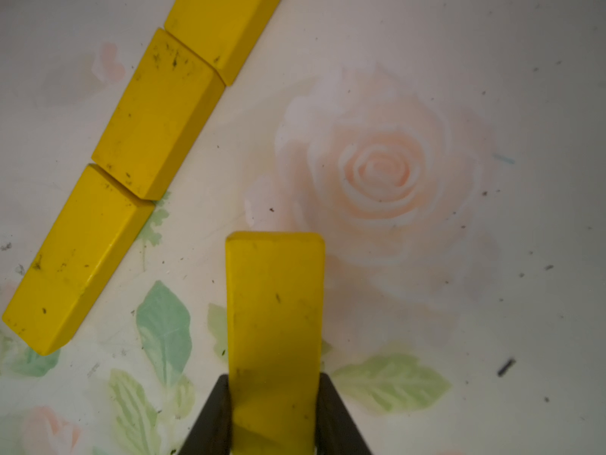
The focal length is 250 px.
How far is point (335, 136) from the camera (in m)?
0.117
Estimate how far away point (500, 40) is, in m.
0.106
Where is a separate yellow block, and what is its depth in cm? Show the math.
Location: (174, 90)
Endpoints: (120, 181), (194, 53)
Span in the image = sqrt((194 - 120)**2 + (181 - 53)**2) = 148 px
Actual span ~ 6.2 cm
Distance = focal length * actual span / span in the image = 250 * 6.2 / 148 = 10.5 cm
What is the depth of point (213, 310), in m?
0.133
